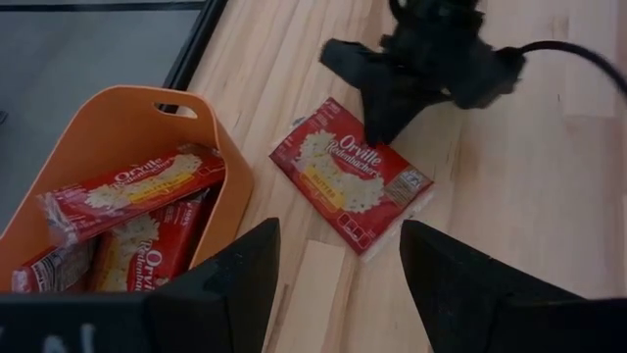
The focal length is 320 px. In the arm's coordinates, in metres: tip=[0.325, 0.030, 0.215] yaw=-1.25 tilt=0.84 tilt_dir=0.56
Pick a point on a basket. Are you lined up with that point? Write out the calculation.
Basket: pixel (128, 98)
Spot straight below the gripper: (386, 300)
Gap right in the image ~ -0.244 m
Gap up in the image ~ 0.197 m
Image right, in the arm's axes = (cos(yaw), sin(yaw)) = (cos(-1.25), sin(-1.25)) = (0.315, -0.949)
Image up, in the arm's axes = (-sin(yaw), cos(yaw)) = (0.949, 0.315)
Move = gap right * image right + gap up * image up = -0.244 * (0.315, -0.949) + 0.197 * (0.949, 0.315) = (0.110, 0.294) m
New position = tip + move = (0.325, 0.030) + (0.110, 0.294) = (0.435, 0.324) m
Length of the move = sqrt(0.110**2 + 0.294**2) = 0.314 m
Lined up (within 0.02 m)? 0.314 >= 0.02, so no
